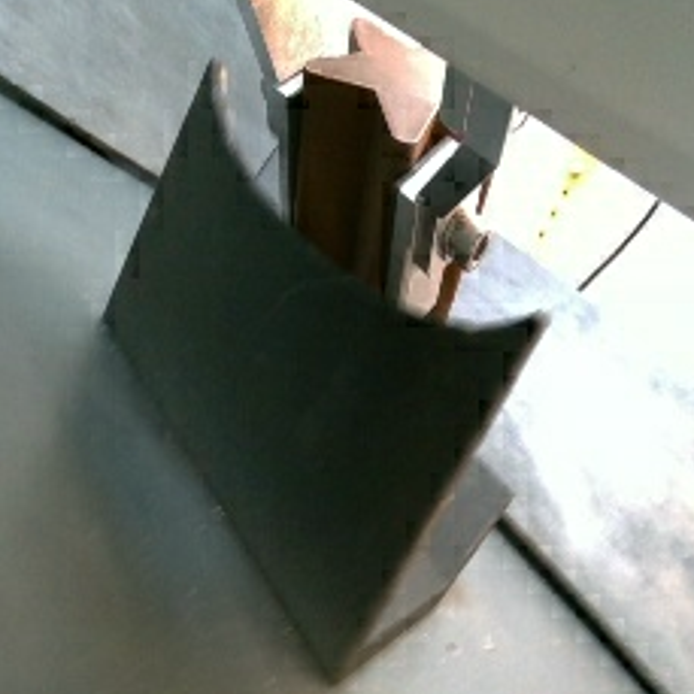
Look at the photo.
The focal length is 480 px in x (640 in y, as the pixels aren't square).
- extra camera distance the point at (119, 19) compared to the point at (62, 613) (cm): 28.6
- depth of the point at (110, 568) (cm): 8.7
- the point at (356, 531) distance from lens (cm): 10.7
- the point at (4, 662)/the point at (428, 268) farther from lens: point at (428, 268)
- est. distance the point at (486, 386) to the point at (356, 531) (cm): 3.8
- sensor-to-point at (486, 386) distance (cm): 9.8
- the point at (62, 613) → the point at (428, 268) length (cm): 9.2
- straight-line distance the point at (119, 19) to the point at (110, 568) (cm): 37.6
